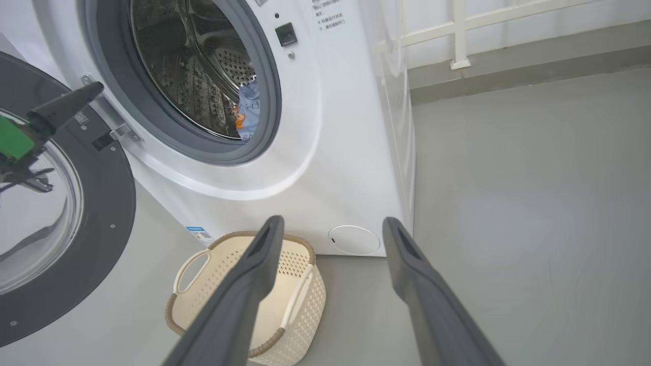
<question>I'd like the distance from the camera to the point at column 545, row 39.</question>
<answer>Close to 895 millimeters.</answer>
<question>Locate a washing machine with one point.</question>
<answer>column 330, row 153</answer>
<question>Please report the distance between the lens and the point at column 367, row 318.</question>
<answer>Its depth is about 449 millimeters.</answer>
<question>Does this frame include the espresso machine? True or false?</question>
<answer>False.</answer>
